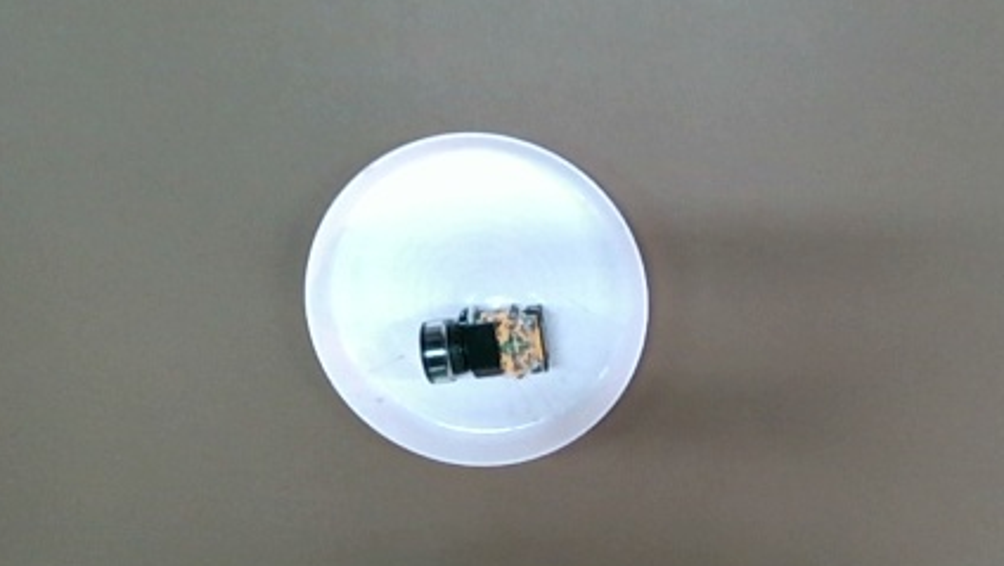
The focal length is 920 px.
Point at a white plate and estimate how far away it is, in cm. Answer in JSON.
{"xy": [453, 223], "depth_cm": 50.1}
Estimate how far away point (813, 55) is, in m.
0.487
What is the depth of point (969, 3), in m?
0.482
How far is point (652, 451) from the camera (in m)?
0.540
